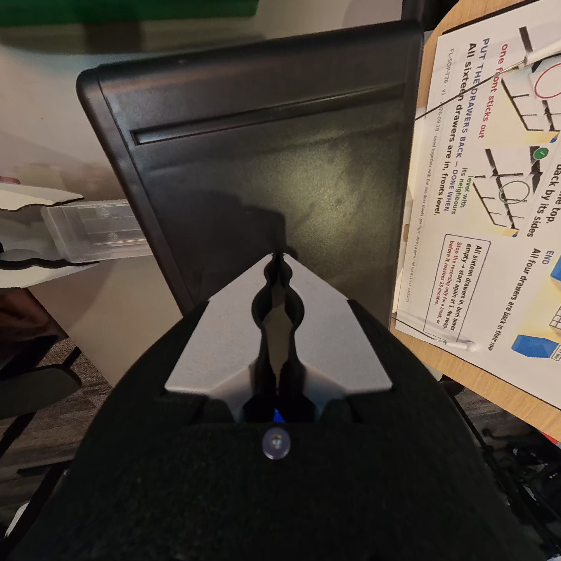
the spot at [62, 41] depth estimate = 0.241 m.
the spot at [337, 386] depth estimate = 0.064 m.
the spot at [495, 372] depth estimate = 0.240 m.
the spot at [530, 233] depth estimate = 0.176 m.
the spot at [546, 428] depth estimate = 0.225 m.
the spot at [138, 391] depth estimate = 0.063 m.
